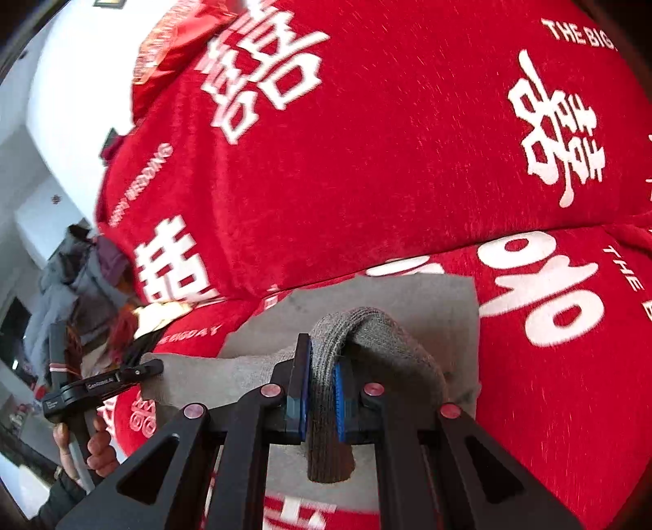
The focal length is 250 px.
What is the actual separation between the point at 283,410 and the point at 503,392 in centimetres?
21.6

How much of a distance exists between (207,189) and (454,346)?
510mm

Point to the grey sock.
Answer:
[367,326]

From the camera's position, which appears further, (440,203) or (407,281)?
(407,281)

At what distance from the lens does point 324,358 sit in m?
0.105

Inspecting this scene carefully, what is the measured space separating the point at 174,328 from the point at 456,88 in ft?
2.739

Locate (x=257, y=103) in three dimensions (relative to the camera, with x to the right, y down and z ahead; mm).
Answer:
(-97, -270, 311)

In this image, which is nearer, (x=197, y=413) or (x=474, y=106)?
(x=197, y=413)

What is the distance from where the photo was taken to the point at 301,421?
0.070 metres

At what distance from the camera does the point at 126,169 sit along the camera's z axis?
50.5cm

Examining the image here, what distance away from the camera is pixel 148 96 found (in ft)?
1.240

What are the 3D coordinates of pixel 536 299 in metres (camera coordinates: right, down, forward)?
(0.255, 0.024, 0.214)

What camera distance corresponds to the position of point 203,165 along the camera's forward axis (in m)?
0.432

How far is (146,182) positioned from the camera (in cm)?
50.8

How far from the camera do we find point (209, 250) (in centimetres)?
53.7

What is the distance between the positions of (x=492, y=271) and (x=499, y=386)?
0.537 ft

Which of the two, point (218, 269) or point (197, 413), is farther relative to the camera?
point (218, 269)

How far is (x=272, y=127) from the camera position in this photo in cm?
32.2
